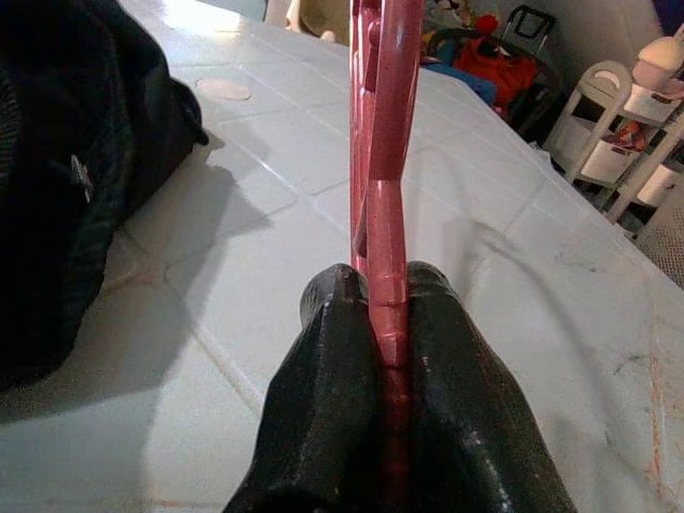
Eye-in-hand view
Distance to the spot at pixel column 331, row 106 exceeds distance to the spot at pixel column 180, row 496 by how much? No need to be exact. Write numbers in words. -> Thirty-one centimetres.
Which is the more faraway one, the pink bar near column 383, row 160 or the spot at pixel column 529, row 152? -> The spot at pixel column 529, row 152.
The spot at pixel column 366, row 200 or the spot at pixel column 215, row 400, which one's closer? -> The spot at pixel column 366, row 200.
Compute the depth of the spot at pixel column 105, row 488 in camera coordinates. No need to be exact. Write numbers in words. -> Eleven centimetres.
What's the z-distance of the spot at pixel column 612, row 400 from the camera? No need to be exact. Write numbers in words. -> Twenty centimetres.
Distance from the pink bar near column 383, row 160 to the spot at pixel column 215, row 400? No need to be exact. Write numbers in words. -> Ten centimetres.
